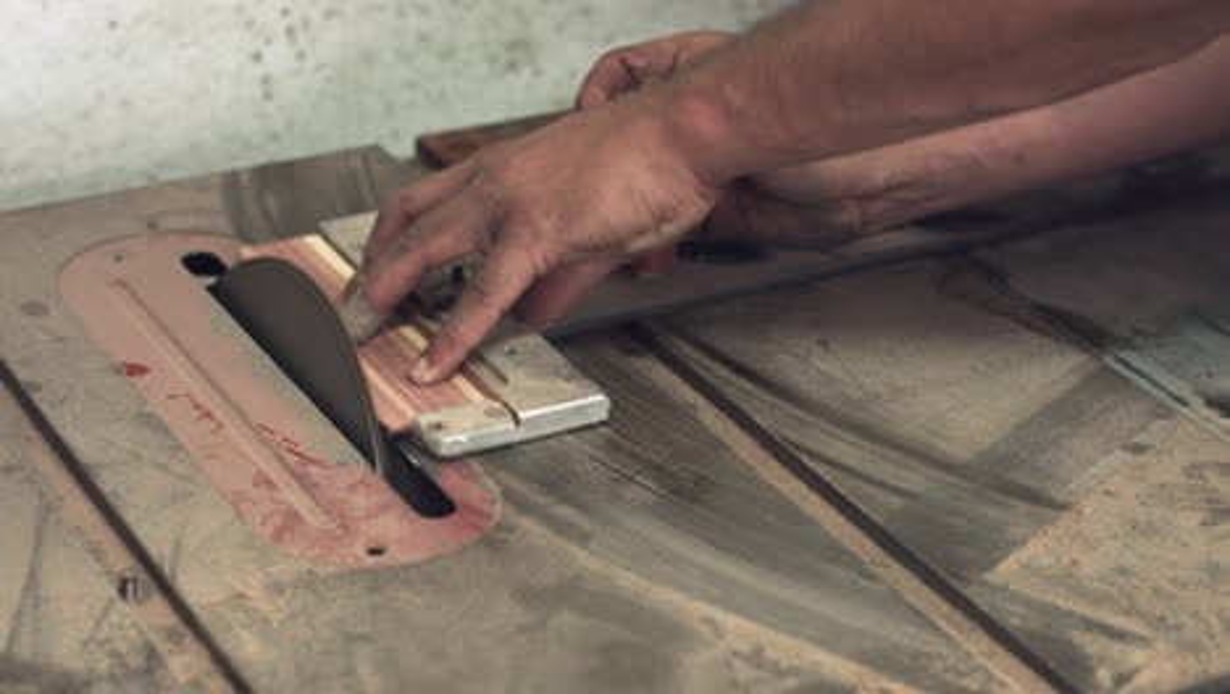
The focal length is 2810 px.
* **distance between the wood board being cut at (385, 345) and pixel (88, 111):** 0.3 meters
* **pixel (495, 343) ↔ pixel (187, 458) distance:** 0.2 meters
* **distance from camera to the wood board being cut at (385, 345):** 1.4 meters
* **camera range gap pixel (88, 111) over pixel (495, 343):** 0.2 meters
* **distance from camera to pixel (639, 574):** 1.2 meters
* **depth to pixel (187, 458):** 1.3 meters
